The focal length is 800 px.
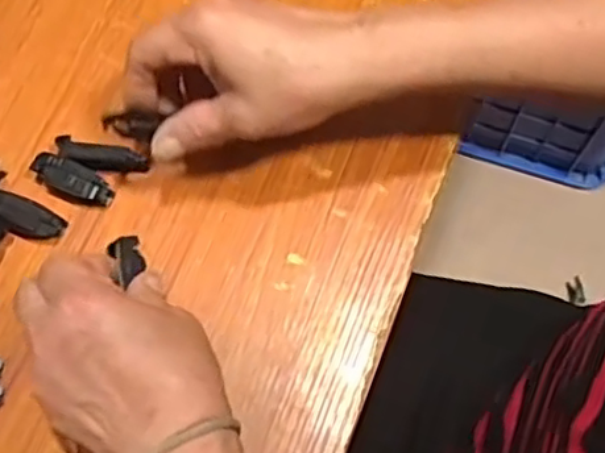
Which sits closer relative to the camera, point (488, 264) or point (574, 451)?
point (574, 451)

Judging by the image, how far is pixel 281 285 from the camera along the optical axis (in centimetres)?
44.7

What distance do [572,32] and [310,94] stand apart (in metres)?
0.13

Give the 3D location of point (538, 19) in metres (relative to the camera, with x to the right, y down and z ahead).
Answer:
(0.115, -0.101, 0.389)

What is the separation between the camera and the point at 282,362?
0.43 metres

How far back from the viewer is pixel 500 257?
1026 mm

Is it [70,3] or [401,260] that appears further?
[70,3]

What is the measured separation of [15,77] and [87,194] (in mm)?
102

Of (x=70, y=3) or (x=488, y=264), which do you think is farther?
(x=488, y=264)

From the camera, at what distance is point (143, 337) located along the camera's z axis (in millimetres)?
351

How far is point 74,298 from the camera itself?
357 mm

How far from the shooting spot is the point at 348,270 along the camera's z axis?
451 millimetres

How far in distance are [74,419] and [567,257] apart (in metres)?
0.79

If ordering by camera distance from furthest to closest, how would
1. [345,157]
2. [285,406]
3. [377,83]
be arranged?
[345,157] > [285,406] > [377,83]

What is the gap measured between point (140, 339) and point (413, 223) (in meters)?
0.18

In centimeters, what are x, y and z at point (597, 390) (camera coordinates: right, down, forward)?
(11.5, 6.4, 31.0)

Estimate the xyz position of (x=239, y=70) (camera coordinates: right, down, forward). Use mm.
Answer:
(-30, -75, 382)

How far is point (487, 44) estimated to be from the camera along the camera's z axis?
1.258 ft

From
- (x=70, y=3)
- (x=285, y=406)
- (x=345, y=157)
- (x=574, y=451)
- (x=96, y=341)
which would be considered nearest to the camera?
(x=574, y=451)

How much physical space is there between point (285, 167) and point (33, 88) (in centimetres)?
16.8

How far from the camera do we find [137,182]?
471 millimetres

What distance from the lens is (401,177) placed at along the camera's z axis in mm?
465

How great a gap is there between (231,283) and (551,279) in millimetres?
688
